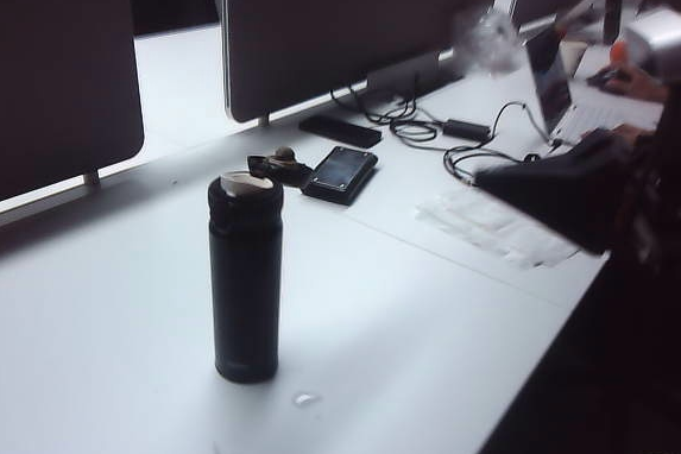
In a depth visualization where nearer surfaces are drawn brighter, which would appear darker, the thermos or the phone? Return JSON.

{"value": "the phone"}

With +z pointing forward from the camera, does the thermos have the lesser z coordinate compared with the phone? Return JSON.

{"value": "yes"}

